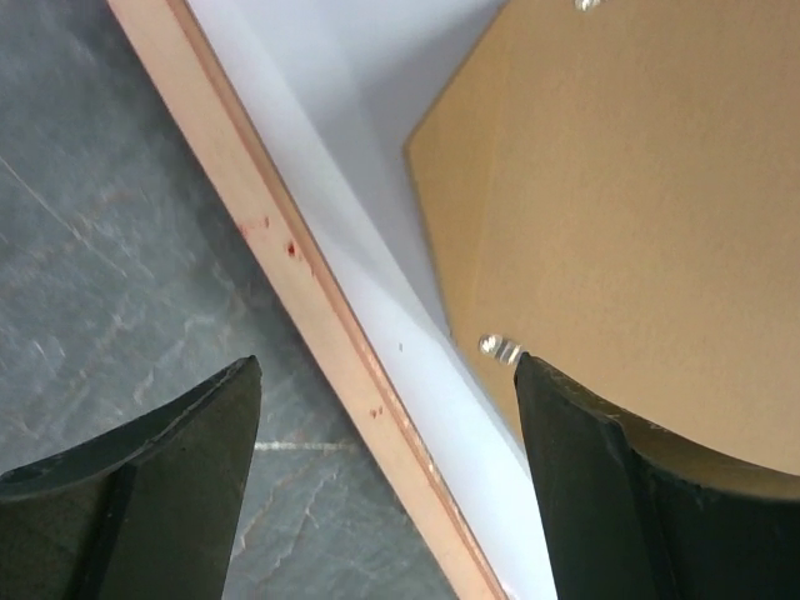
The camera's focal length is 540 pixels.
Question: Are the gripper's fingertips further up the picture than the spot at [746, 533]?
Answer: yes

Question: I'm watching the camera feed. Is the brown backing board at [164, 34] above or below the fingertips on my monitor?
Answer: above

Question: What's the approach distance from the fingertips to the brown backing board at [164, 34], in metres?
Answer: 0.087 m

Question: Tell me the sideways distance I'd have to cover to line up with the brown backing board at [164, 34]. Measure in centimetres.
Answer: 6.9 cm to the left

